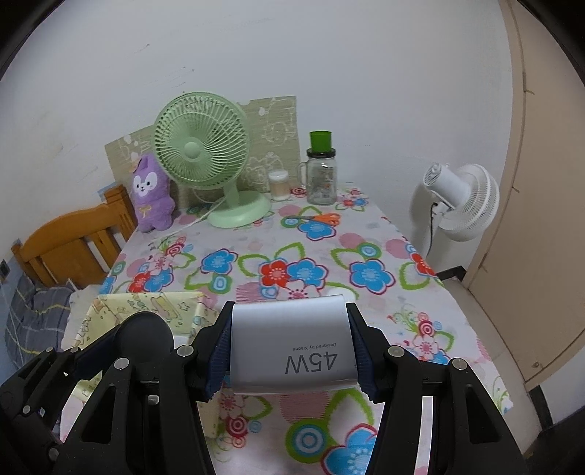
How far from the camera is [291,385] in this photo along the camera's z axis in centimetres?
8.3

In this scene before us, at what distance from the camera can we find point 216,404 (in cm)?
20.6

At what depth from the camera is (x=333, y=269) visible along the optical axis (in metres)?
0.393

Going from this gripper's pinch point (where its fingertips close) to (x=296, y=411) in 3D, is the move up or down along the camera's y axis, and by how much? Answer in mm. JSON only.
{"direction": "down", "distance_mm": 150}

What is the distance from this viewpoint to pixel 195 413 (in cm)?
5.0

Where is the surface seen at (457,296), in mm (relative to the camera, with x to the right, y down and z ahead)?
(1035, 289, 1094)

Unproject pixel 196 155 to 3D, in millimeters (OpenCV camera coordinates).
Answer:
(-178, -179, 373)

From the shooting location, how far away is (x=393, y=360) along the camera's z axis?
0.069m

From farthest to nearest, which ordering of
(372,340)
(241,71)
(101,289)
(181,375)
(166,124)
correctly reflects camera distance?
(241,71)
(101,289)
(166,124)
(372,340)
(181,375)

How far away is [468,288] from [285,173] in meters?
1.344

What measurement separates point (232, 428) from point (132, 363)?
0.213 meters

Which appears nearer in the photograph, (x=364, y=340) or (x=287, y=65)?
(x=364, y=340)

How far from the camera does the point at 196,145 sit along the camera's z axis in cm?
35.9

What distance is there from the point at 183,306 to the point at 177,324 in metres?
0.044

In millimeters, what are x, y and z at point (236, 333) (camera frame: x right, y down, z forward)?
(-25, 39, 98)

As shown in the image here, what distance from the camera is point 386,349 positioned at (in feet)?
0.248

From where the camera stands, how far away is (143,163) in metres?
0.506

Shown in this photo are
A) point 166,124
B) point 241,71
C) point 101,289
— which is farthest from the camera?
point 241,71

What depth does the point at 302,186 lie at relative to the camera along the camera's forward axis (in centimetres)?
67.8

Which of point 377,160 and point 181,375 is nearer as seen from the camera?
point 181,375

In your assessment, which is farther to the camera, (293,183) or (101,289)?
(293,183)

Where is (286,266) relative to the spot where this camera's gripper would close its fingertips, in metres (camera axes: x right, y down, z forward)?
(-0.009, -0.007, 0.278)

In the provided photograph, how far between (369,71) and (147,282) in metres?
0.796

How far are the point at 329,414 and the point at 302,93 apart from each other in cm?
69.0

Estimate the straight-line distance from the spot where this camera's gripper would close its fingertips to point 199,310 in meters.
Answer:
0.140

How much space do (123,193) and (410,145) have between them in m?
0.962

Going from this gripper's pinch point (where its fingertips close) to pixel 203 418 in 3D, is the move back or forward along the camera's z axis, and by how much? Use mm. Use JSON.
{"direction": "forward", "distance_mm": 36}
